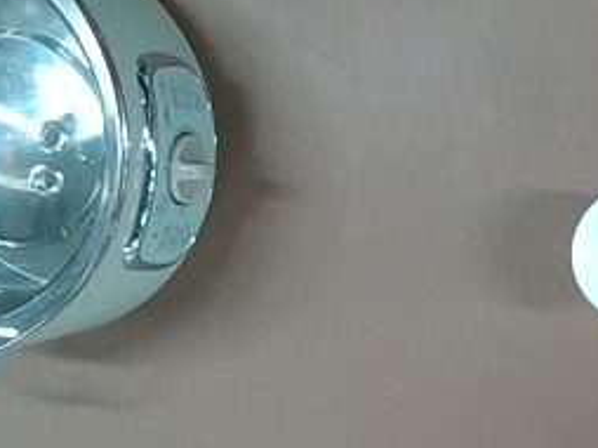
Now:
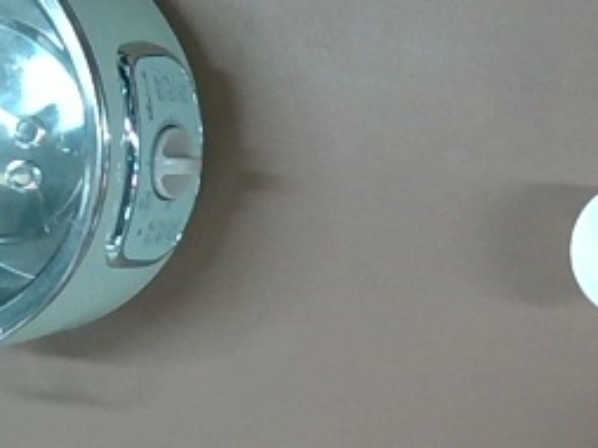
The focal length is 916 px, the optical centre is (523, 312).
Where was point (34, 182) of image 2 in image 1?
[56, 186]
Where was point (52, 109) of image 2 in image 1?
[70, 118]
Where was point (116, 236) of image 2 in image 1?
[133, 240]
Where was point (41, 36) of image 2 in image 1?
[60, 47]
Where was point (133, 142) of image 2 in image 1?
[150, 149]
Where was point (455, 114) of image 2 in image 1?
[460, 124]
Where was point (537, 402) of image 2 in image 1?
[538, 403]
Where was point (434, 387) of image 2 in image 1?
[438, 389]
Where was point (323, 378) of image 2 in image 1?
[330, 380]
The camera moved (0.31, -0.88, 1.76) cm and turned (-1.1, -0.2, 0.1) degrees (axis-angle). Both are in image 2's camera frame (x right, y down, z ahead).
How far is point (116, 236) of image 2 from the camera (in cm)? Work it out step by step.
Same point in image 1: (133, 240)
Lens distortion: small
Corrected for the turn = (133, 240) rotated by (1.1, 0.2, -0.1) degrees = (136, 223)
Shift in x = 136 - 116 = 20 px
Pixels from centre = 136 - 523 = -387 px
Depth = (focal length · move right - pixels from centre · move ahead) / shift = (916 · 0.31 - (-387) · 1.76) / 20 = (283.96 - (-681.12)) / 20 = 965.08 / 20 = 48.3 cm
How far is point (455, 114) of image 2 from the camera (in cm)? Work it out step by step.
Same point in image 1: (460, 124)
Lens distortion: small
Corrected for the turn = (460, 124) rotated by (1.1, 0.2, -0.1) degrees = (463, 106)
Shift in x = 463 - 455 = 8 px, too small to triangulate
Estimated depth ≈ 56.7 cm
